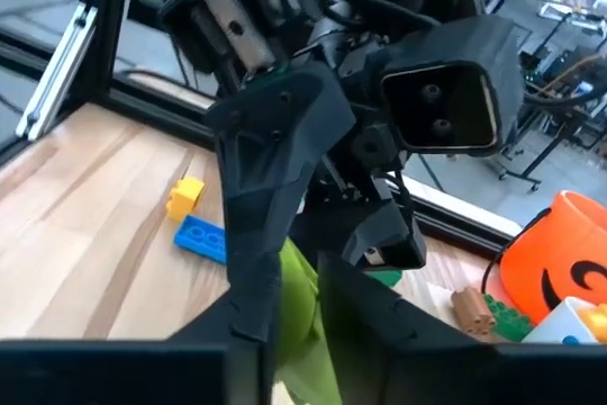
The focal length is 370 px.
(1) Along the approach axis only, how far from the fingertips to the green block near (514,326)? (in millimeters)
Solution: 237
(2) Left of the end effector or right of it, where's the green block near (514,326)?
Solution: right
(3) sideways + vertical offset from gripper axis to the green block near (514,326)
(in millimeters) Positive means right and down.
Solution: 268, 216
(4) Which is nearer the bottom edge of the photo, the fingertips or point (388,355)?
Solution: point (388,355)
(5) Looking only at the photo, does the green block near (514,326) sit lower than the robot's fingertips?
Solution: yes
